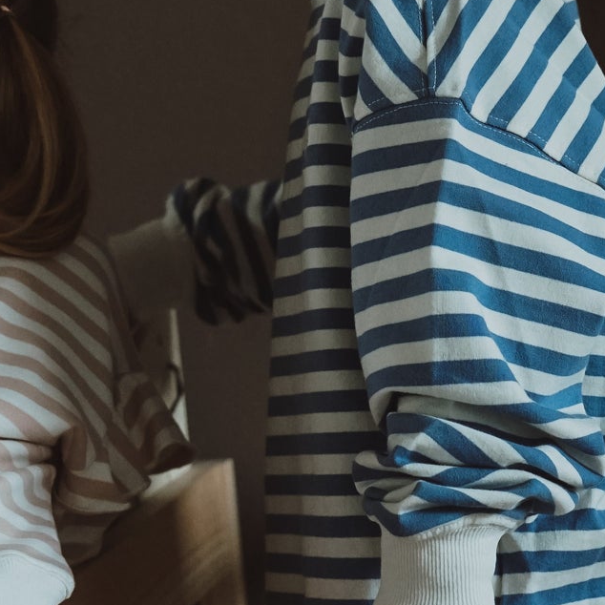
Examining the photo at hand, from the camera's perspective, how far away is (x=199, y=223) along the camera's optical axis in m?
1.06

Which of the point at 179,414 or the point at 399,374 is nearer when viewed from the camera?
the point at 399,374

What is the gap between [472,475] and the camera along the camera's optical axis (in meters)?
0.70

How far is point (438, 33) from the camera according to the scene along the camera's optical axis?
2.42 feet

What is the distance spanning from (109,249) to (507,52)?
0.39 metres

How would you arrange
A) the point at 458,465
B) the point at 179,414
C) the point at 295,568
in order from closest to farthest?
the point at 458,465 → the point at 295,568 → the point at 179,414

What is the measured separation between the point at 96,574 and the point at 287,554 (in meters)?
0.13

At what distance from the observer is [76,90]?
143cm

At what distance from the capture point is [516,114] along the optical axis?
736 mm

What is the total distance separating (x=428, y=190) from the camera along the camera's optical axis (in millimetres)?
711

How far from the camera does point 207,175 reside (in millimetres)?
1419

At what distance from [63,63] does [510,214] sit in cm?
79

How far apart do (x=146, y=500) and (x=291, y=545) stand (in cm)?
25

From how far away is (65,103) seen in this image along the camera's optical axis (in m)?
0.92

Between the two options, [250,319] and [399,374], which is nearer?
[399,374]

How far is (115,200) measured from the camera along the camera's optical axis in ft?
4.69

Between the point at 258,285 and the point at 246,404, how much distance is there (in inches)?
15.7

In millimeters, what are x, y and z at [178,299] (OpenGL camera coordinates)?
(-90, 3, -1103)

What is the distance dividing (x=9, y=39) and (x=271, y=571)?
0.35 metres

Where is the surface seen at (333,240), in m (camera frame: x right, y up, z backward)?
(0.02, 0.03, -0.80)

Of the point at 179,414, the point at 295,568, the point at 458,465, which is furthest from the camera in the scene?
the point at 179,414

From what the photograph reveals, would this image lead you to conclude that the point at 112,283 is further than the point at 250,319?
No

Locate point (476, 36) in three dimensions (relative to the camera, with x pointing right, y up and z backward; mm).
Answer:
(86, 130, -736)
